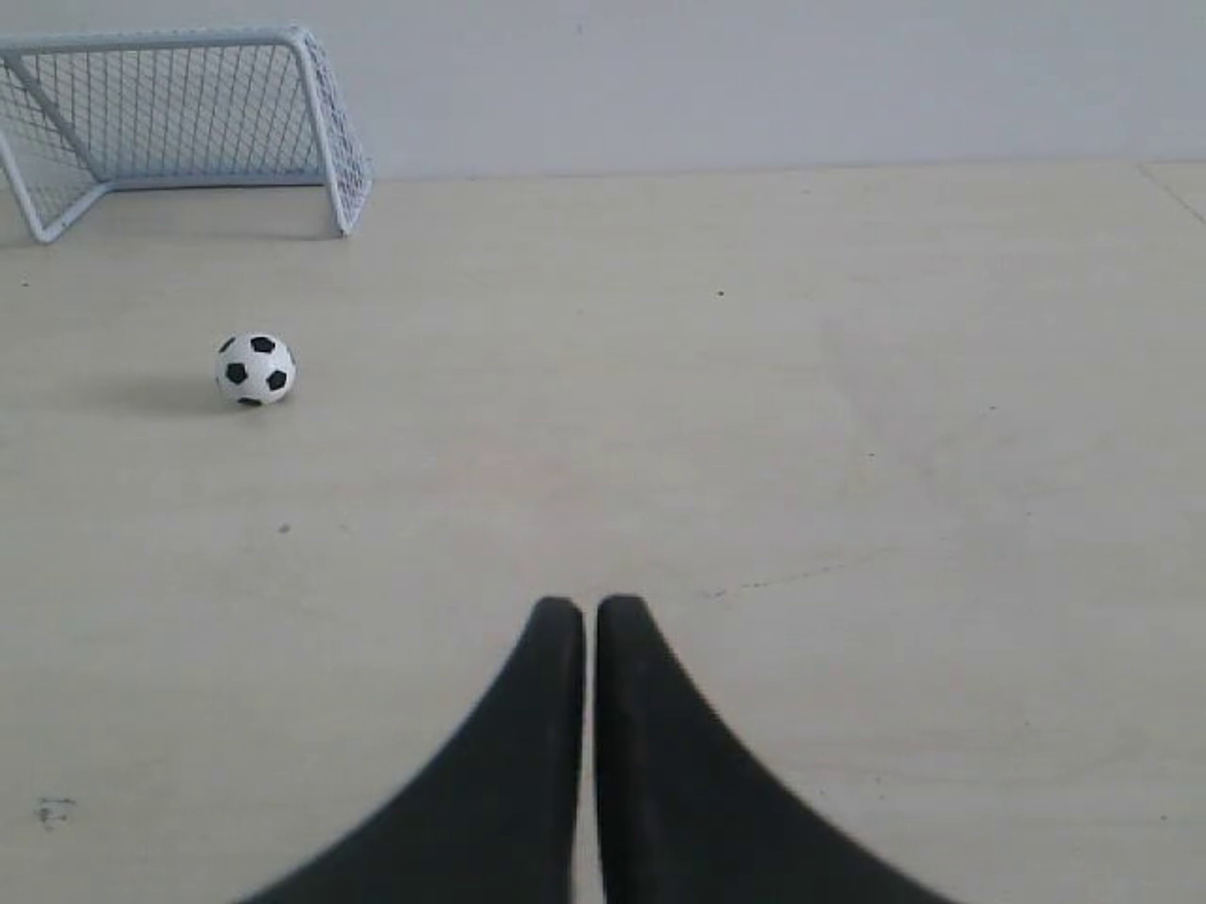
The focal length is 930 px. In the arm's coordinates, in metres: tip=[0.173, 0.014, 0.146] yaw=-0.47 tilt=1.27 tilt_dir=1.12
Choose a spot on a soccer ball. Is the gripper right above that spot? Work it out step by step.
Soccer ball: at (257, 368)
Going straight down, the gripper lands: below the image
Error right in the image: about -0.163 m
Error up in the image: about 0.277 m
Image right, in the arm's axes = (cos(yaw), sin(yaw)) = (cos(-0.47), sin(-0.47)) = (0.892, -0.453)
Image up, in the arm's axes = (-sin(yaw), cos(yaw)) = (0.453, 0.892)
Move = error right * image right + error up * image up = -0.163 * (0.892, -0.453) + 0.277 * (0.453, 0.892) = (-0.020, 0.321) m
Goal = tip + move = (0.173, 0.014) + (-0.020, 0.321) = (0.153, 0.335) m
Distance to move = sqrt((-0.020)^2 + 0.321^2) = 0.322 m
Lined up (within 0.02 m)? 0.322 >= 0.02, so no
